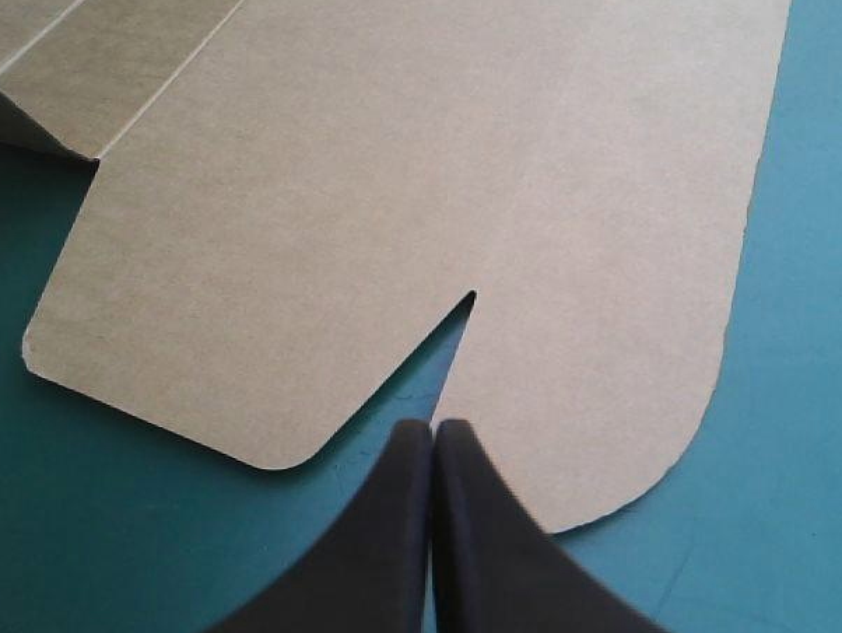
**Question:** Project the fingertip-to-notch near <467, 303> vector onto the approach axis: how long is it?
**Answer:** 16.0 centimeters

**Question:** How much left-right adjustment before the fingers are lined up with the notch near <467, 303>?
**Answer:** 1.6 centimeters right

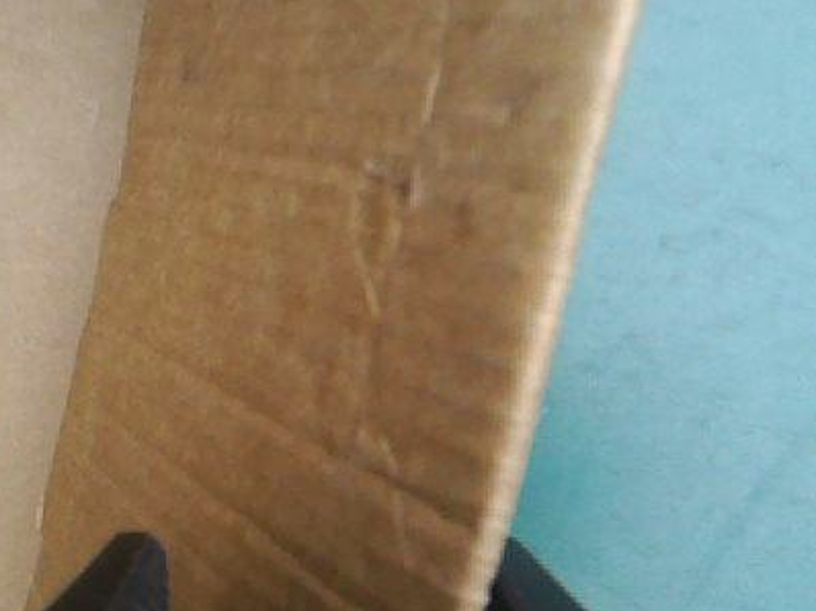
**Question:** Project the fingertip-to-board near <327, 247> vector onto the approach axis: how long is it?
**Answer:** 1.1 centimeters

